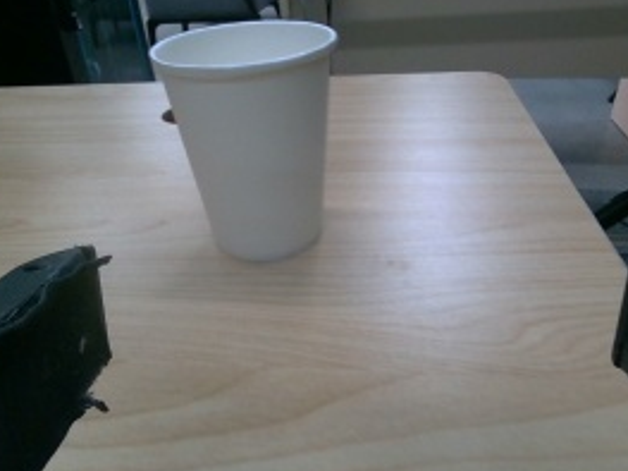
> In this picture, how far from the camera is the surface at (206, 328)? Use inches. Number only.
7.9
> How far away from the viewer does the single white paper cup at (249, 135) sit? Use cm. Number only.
19.7
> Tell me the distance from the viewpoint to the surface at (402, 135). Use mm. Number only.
346
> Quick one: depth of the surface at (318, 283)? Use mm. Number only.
220
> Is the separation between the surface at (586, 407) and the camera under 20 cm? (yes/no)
Yes
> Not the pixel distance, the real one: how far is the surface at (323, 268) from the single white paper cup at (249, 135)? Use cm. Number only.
6.8
